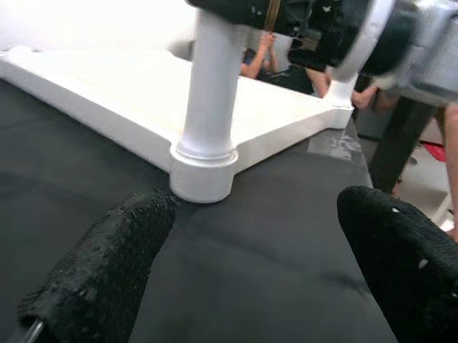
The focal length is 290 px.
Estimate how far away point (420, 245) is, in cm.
6.6
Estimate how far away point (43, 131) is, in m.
0.35
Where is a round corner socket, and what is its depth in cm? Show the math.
Position in the image: (201, 181)
Endpoints: (170, 172), (233, 178)
Size in pixels = √((233 − 170)² + (178 − 172)²) = 63 px
True size ≈ 5.5 cm
Distance = focal length × true size / size in pixels = 290 × 5.5 / 63 = 25.3 cm
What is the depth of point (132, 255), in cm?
7.1
